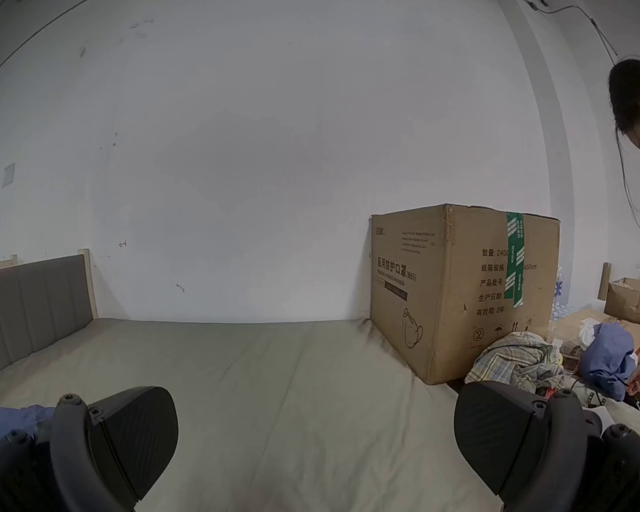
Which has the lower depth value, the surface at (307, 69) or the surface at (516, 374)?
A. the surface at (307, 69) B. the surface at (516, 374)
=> B
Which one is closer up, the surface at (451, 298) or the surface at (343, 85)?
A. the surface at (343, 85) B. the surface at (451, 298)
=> B
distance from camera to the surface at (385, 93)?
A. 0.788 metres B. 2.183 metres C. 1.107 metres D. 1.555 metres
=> C
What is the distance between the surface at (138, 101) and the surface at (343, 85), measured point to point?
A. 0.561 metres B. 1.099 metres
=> B
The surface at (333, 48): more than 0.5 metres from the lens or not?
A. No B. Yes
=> B
